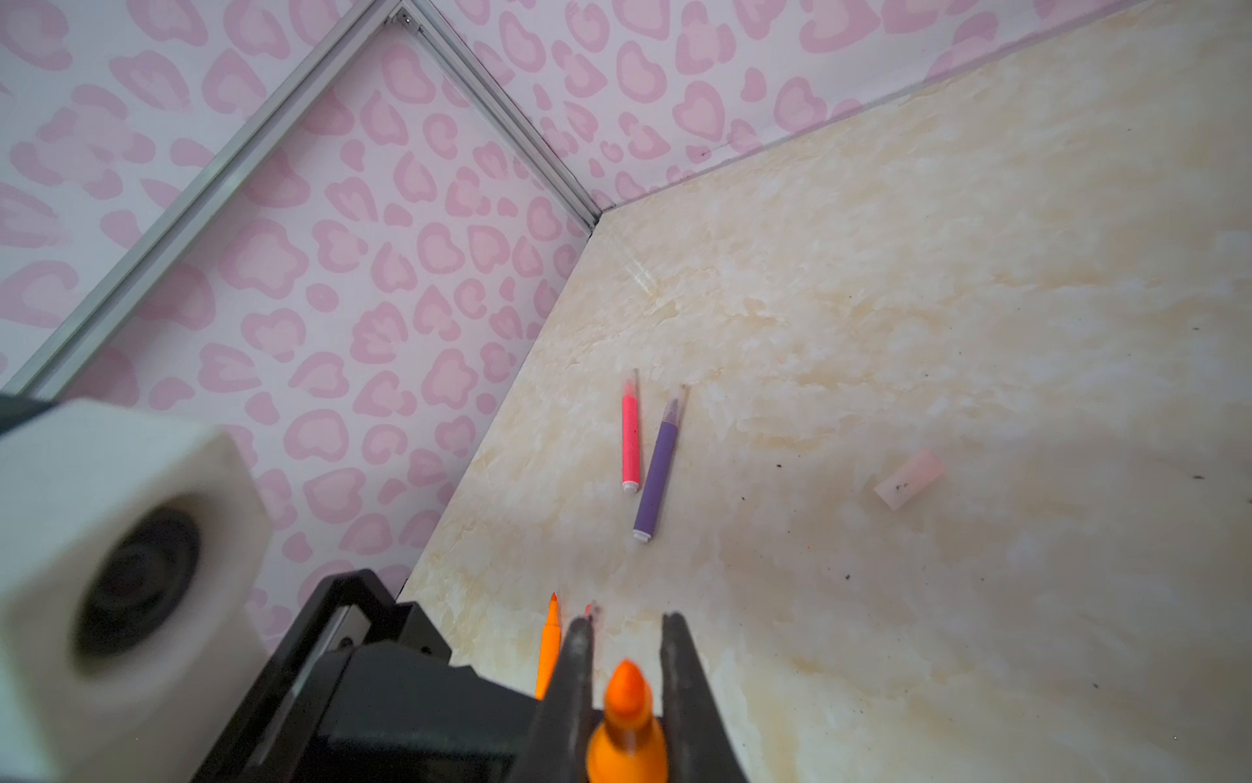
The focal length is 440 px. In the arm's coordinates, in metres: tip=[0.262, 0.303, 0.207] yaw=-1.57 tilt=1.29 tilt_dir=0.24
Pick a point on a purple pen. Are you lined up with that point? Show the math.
Purple pen: at (667, 436)
Where the gripper would land, going straight down: (888, 733)
Offset right in the image: about -0.100 m
Offset up in the image: about 0.205 m
Image right, in the arm's axes = (cos(yaw), sin(yaw)) = (cos(-1.57), sin(-1.57)) = (0.001, -1.000)
Image up, in the arm's axes = (-sin(yaw), cos(yaw)) = (1.000, 0.001)
Move = offset right * image right + offset up * image up = -0.100 * (0.001, -1.000) + 0.205 * (1.000, 0.001) = (0.205, 0.100) m
New position = tip + move = (0.262, 0.303) + (0.205, 0.100) = (0.467, 0.403) m
Length of the move = sqrt(0.205^2 + 0.100^2) = 0.228 m
Lined up (within 0.02 m)? 0.228 >= 0.02, so no
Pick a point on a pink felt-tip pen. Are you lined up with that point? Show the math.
Pink felt-tip pen: at (632, 373)
Where the gripper would land, going straight down: (888, 733)
Offset right in the image: about -0.142 m
Offset up in the image: about 0.310 m
Image right, in the arm's axes = (cos(yaw), sin(yaw)) = (cos(-1.57), sin(-1.57)) = (0.001, -1.000)
Image up, in the arm's axes = (-sin(yaw), cos(yaw)) = (1.000, 0.001)
Move = offset right * image right + offset up * image up = -0.142 * (0.001, -1.000) + 0.310 * (1.000, 0.001) = (0.310, 0.142) m
New position = tip + move = (0.262, 0.303) + (0.310, 0.142) = (0.572, 0.445) m
Length of the move = sqrt(0.310^2 + 0.142^2) = 0.341 m
Lined up (within 0.02 m)? 0.341 >= 0.02, so no
